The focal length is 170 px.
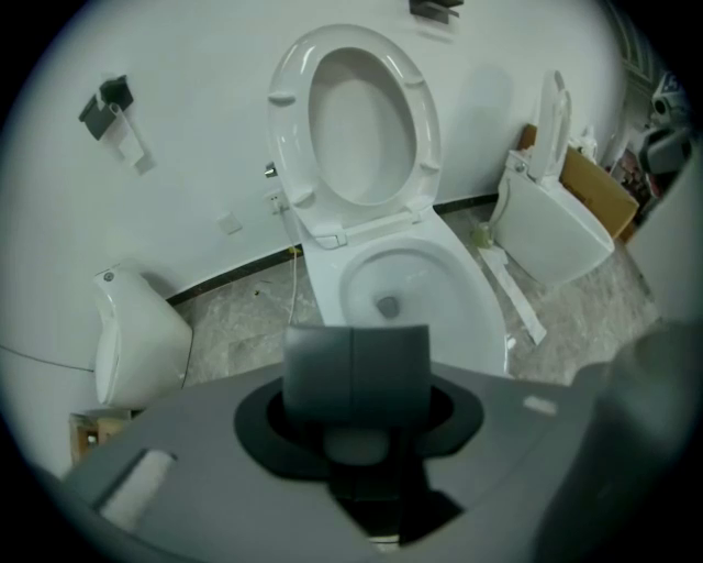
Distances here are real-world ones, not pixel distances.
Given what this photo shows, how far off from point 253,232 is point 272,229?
0.096m

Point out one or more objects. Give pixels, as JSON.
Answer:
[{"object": "white fixture", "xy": [137, 342]}]

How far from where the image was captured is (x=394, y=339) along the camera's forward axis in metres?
0.065

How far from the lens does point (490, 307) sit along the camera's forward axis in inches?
10.23

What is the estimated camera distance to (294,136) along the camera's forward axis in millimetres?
216

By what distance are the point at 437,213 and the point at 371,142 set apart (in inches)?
32.23

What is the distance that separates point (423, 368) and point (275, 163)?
333 mm

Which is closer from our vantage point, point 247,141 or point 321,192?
point 321,192

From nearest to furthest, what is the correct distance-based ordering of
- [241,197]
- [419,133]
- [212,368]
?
[419,133]
[241,197]
[212,368]

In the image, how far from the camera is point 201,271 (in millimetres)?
744

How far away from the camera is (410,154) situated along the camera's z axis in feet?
0.935

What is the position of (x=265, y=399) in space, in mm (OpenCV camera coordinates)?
(-40, 56, 60)

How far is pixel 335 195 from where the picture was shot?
0.299 meters

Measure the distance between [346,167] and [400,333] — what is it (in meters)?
0.362

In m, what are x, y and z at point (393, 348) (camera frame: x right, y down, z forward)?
(0.017, 0.030, 0.064)

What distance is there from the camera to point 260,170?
504 mm

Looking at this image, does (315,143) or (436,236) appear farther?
(436,236)

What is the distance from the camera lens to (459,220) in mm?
914
